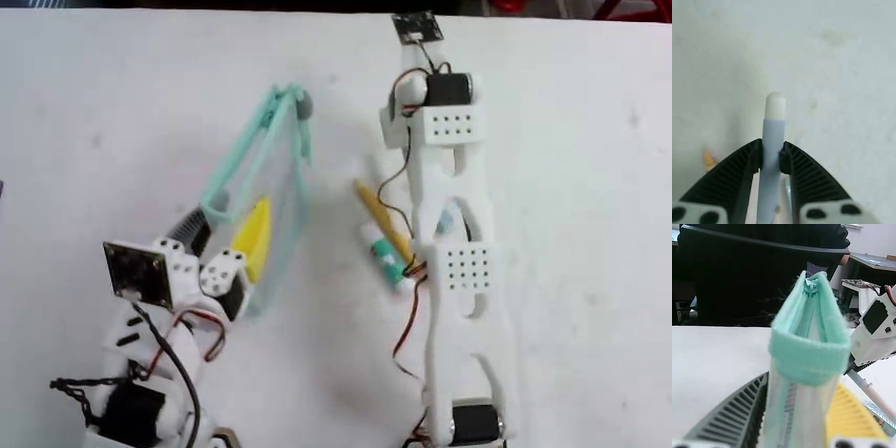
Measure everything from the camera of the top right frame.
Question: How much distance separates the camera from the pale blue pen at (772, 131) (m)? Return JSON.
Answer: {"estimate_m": 0.129}

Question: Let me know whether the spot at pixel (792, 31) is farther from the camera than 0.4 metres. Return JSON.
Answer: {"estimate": false}

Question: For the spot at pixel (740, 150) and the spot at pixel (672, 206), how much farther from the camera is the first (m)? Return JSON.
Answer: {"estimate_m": 0.046}

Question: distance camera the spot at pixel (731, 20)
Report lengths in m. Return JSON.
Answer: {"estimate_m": 0.169}

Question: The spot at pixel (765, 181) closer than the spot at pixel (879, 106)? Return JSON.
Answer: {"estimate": true}

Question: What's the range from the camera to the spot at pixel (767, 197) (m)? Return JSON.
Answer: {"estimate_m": 0.134}

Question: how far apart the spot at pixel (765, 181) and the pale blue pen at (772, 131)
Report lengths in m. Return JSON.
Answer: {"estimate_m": 0.032}

